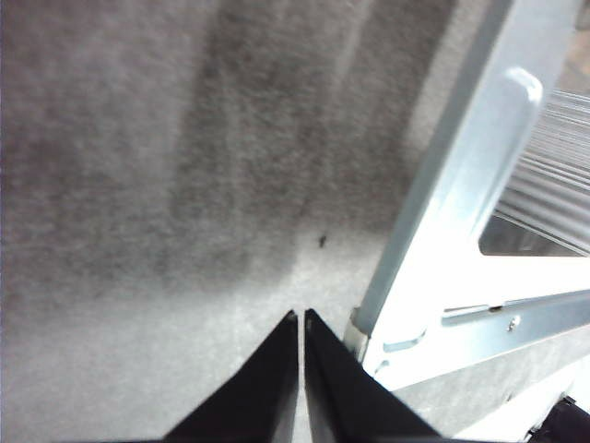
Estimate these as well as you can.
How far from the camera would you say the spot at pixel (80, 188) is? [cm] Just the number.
8.9
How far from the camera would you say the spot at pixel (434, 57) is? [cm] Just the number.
13.1
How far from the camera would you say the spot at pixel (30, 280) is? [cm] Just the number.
9.1
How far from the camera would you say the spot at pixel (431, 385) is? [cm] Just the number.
25.4
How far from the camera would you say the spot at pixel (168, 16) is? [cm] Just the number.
8.4
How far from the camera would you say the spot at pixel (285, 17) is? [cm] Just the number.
9.8
